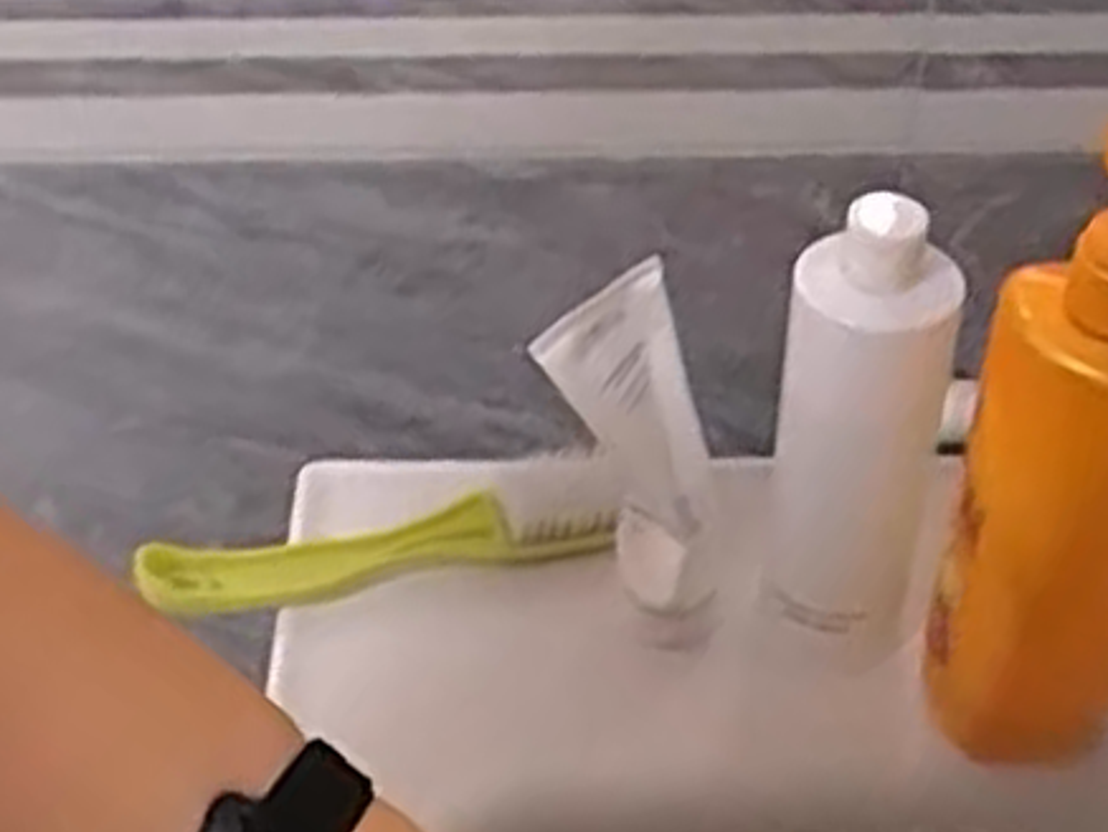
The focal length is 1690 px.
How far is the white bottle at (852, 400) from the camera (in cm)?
63.4
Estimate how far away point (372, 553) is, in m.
0.70
